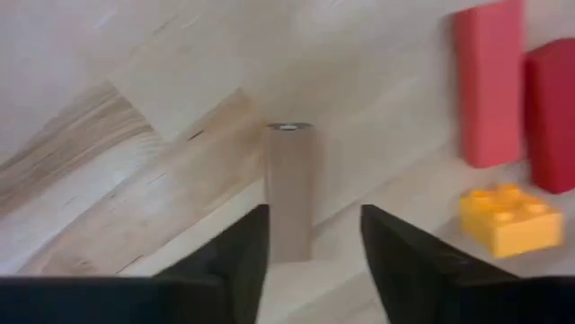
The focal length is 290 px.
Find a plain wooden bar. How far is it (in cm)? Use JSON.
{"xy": [290, 136], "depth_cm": 13.8}
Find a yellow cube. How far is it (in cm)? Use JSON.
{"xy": [509, 220], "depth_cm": 14.0}
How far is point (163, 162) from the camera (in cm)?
15.5
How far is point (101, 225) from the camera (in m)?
0.167
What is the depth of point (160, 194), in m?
0.162
